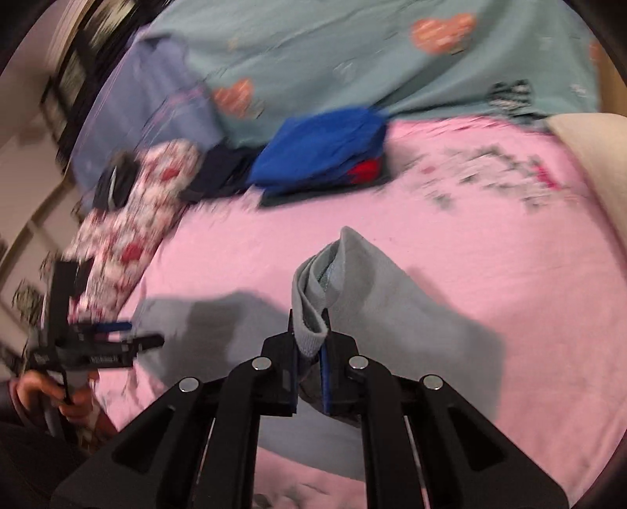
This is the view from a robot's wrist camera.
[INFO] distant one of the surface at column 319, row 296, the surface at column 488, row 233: The surface at column 488, row 233.
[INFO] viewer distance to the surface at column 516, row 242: 22.1 centimeters.
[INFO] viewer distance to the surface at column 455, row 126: 40.7 centimeters.
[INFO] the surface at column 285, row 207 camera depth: 45.4 centimeters.
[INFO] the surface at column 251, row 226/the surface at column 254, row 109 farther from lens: The surface at column 254, row 109.
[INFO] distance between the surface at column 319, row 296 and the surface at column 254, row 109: 67.3 centimeters.
